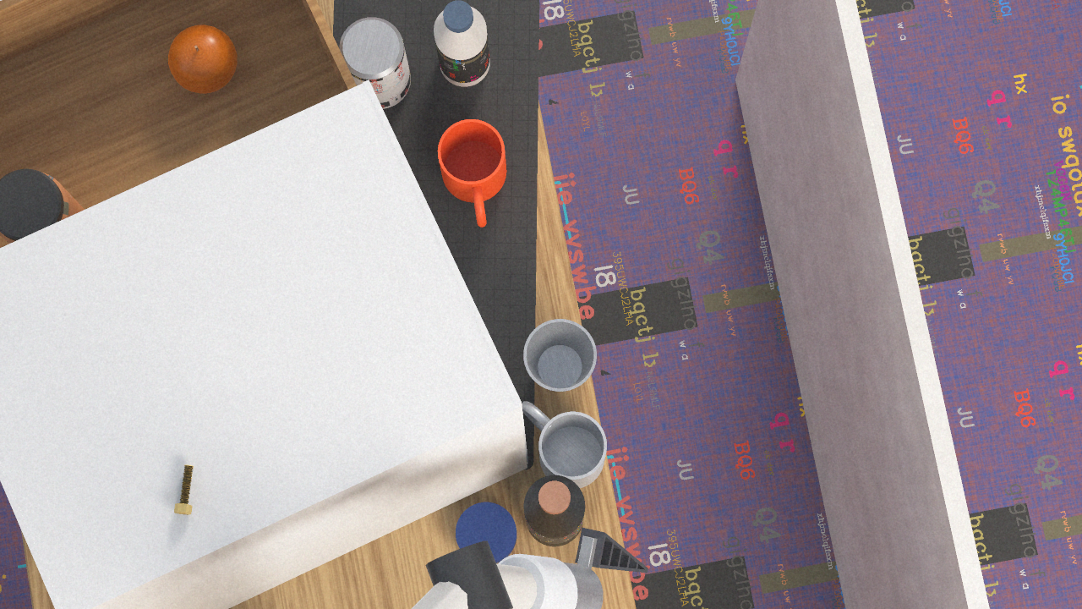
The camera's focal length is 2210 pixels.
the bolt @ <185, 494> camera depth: 6 feet.
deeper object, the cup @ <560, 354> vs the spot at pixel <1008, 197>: The spot at pixel <1008, 197>.
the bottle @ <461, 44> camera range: 7 feet.
